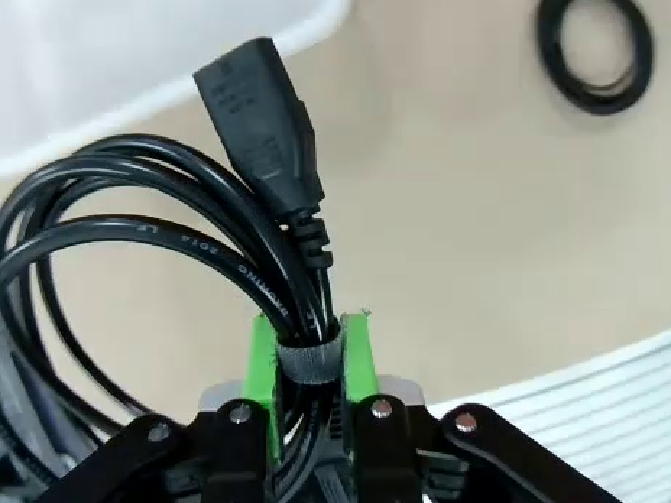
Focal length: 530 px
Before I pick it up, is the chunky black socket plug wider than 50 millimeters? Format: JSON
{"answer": false}

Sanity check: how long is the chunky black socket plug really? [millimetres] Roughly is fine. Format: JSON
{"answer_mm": 42}

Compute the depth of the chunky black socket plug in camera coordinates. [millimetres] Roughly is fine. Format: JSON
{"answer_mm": 120}

